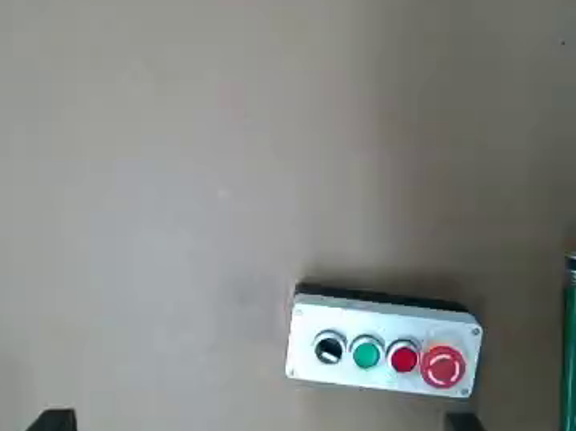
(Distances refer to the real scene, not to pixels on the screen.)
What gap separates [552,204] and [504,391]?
0.20 m

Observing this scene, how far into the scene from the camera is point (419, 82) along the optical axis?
0.58m

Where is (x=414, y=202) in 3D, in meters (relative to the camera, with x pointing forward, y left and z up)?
(0.601, -0.123, 0.012)

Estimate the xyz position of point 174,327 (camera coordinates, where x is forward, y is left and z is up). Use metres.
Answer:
(0.627, 0.114, -0.113)

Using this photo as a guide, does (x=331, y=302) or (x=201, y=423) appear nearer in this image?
(x=331, y=302)

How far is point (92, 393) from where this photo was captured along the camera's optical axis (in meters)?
0.64

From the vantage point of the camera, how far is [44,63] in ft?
1.93

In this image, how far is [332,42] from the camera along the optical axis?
57.8cm

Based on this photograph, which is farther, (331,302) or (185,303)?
(185,303)

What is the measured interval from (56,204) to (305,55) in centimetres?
28.0

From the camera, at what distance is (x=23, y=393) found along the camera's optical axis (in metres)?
0.64

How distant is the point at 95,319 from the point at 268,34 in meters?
0.33

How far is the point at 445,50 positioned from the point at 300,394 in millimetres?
368

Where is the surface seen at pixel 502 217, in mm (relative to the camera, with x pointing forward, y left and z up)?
(601, -209, -2)

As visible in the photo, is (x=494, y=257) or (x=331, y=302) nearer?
(x=331, y=302)

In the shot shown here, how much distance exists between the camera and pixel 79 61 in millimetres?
586

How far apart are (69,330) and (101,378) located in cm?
6.0

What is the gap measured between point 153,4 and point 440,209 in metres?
0.33

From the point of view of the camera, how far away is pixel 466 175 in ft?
1.95

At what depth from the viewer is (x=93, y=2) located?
577 mm

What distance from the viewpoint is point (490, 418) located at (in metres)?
0.64
